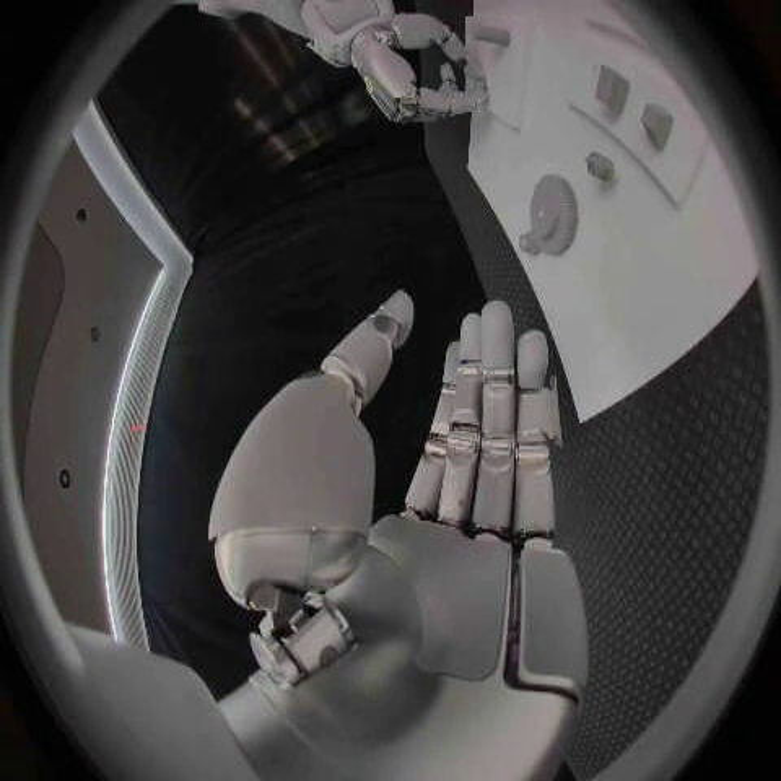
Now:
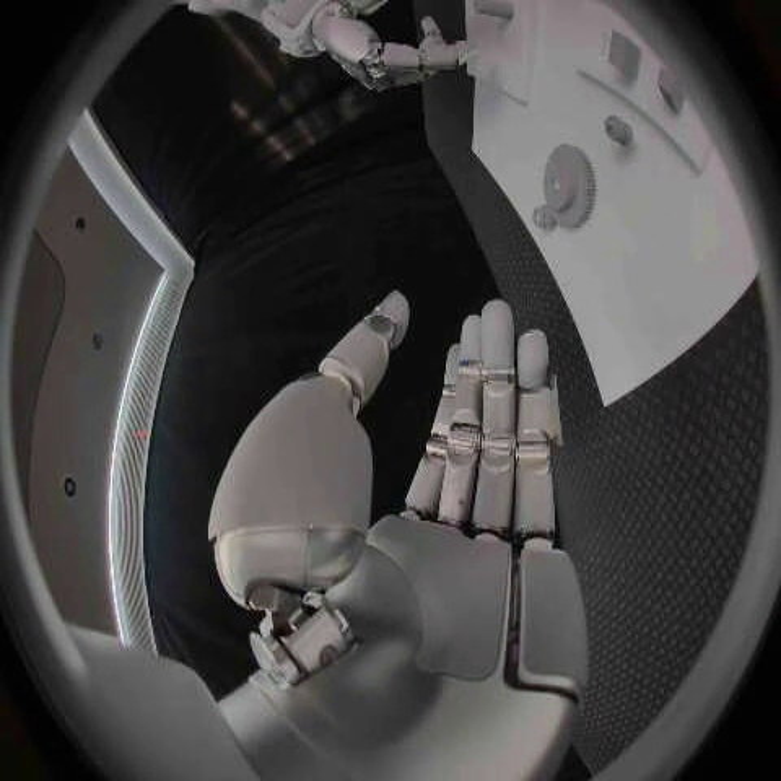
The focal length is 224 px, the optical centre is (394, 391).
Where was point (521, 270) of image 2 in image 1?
[509, 288]
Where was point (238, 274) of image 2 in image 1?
[237, 272]
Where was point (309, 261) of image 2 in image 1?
[308, 263]
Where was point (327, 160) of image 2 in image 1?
[328, 162]
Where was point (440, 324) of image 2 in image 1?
[434, 331]
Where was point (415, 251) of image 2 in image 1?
[412, 257]
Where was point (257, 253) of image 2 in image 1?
[257, 252]
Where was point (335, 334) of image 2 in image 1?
[332, 337]
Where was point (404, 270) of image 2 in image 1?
[400, 276]
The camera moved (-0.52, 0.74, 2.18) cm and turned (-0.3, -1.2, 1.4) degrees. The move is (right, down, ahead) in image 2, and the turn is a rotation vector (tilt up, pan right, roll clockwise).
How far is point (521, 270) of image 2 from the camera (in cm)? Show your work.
Match in image 1: (509, 288)
Lens distortion: too large to triangulate
Estimated depth ≈ 27.2 cm
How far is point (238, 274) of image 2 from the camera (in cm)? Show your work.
Match in image 1: (237, 272)
Lens distortion: too large to triangulate
Estimated depth ≈ 121.0 cm
